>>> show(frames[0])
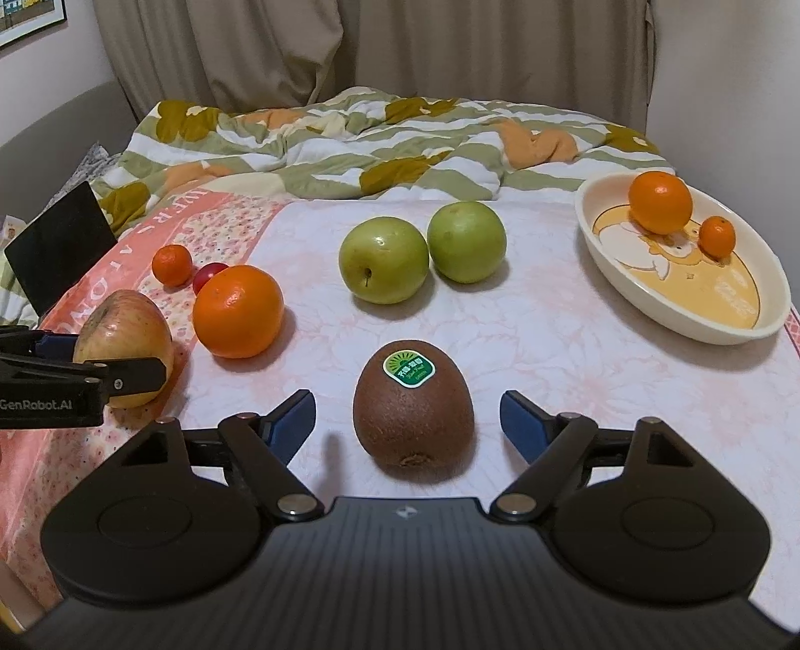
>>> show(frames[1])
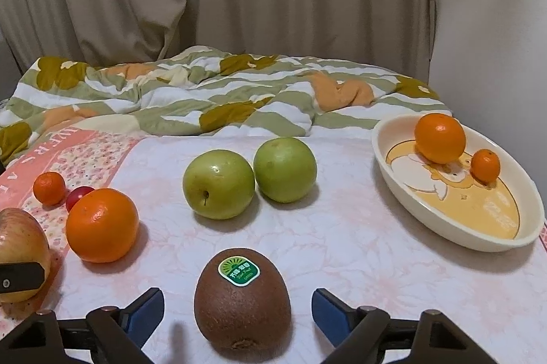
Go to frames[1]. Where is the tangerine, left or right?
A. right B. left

B

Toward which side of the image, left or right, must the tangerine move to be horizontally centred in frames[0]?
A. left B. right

B

